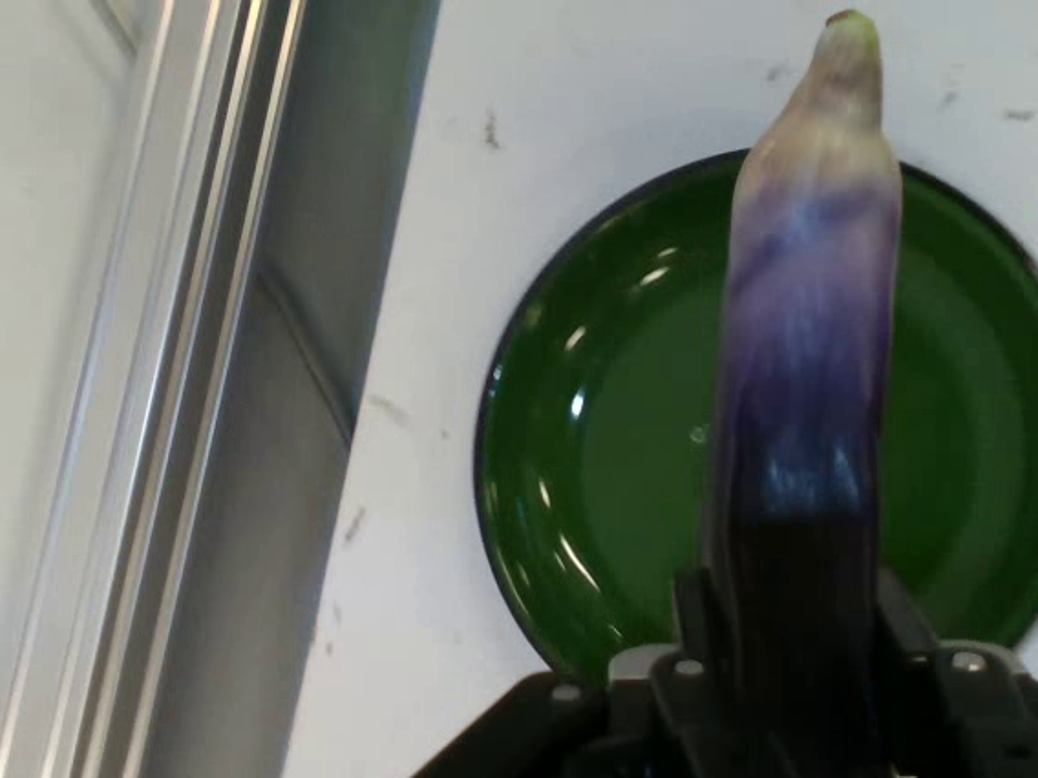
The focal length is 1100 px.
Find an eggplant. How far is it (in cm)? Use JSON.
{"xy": [803, 366], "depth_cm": 15.5}
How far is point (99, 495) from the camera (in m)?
0.560
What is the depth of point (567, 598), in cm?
44.1
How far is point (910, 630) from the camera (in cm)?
15.2
